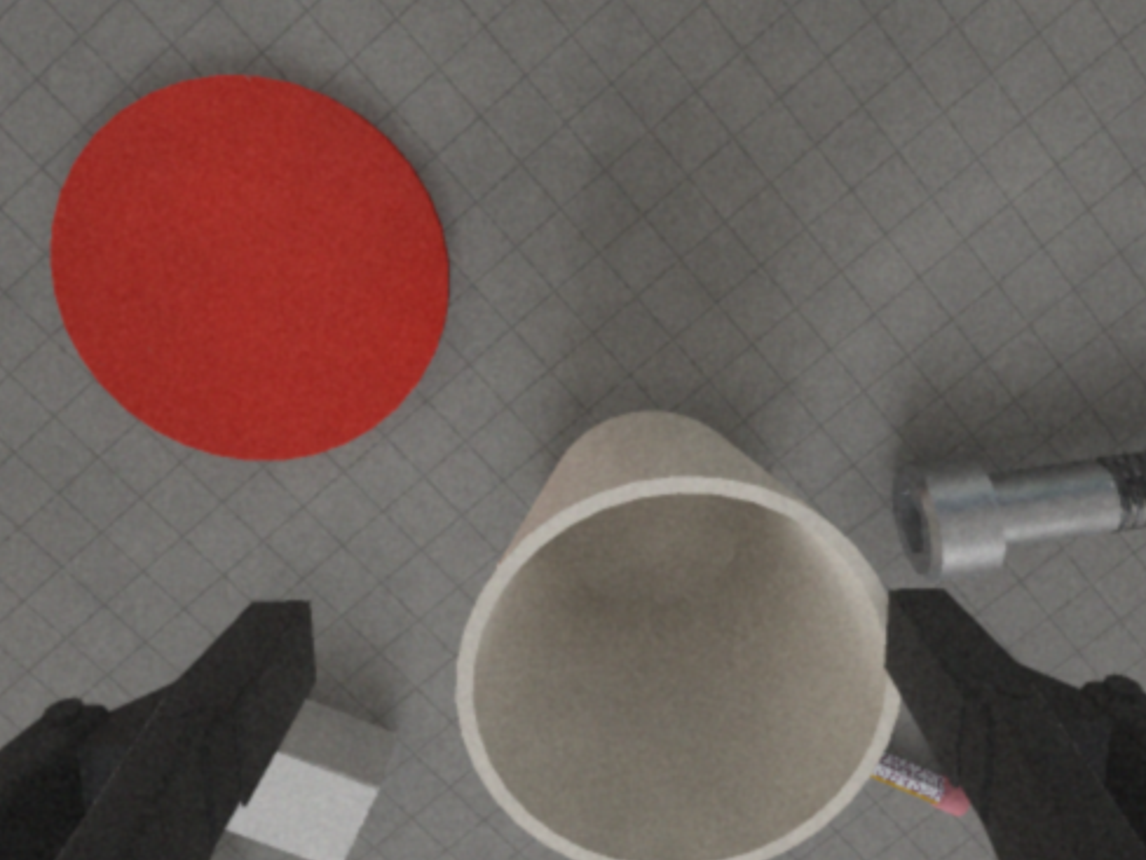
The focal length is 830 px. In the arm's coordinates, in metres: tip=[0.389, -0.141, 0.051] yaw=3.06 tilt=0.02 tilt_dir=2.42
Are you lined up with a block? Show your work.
Block: pixel (317, 786)
Going straight down, the gripper lands at: (597, 470)
Gap right in the image ≈ -0.075 m
Gap up in the image ≈ -0.078 m
Image right, in the arm's axes = (cos(yaw), sin(yaw)) = (cos(3.06), sin(3.06)) = (-0.997, 0.082)
Image up, in the arm's axes = (-sin(yaw), cos(yaw)) = (-0.082, -0.997)
Move = gap right × image right + gap up × image up = -0.075 × (-0.997, 0.082) + (-0.078) × (-0.082, -0.997) = (0.081, 0.072) m
New position = tip + move = (0.389, -0.141) + (0.081, 0.072) = (0.470, -0.069) m
Length of the move = √(0.081² + 0.072²) = 0.108 m
Lined up (within 0.02 m)? 0.108 ≥ 0.02, so no
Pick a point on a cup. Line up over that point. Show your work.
Cup: pixel (673, 659)
Going straight down, the gripper lands at: (597, 470)
Gap right in the image ≈ 0.019 m
Gap up in the image ≈ -0.043 m
Image right, in the arm's axes = (cos(yaw), sin(yaw)) = (cos(3.06), sin(3.06)) = (-0.997, 0.082)
Image up, in the arm's axes = (-sin(yaw), cos(yaw)) = (-0.082, -0.997)
Move = gap right × image right + gap up × image up = 0.019 × (-0.997, 0.082) + (-0.043) × (-0.082, -0.997) = (-0.015, 0.044) m
New position = tip + move = (0.389, -0.141) + (-0.015, 0.044) = (0.374, -0.097) m
Length of the move = √((-0.015)² + 0.044²) = 0.046 m
Already lined up (within 0.02 m)? 0.046 ≥ 0.02, so no
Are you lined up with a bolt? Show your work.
Bolt: pixel (1076, 500)
Going straight down, the gripper lands at: (597, 470)
Gap right in the image ≈ 0.121 m
Gap up in the image ≈ -0.002 m
Image right, in the arm's axes = (cos(yaw), sin(yaw)) = (cos(3.06), sin(3.06)) = (-0.997, 0.082)
Image up, in the arm's axes = (-sin(yaw), cos(yaw)) = (-0.082, -0.997)
Move = gap right × image right + gap up × image up = 0.121 × (-0.997, 0.082) + (-0.002) × (-0.082, -0.997) = (-0.120, 0.012) m
New position = tip + move = (0.389, -0.141) + (-0.120, 0.012) = (0.269, -0.129) m
Length of the move = √((-0.120)² + 0.012²) = 0.121 m
Lined up (within 0.02 m)? 0.121 ≥ 0.02, so no
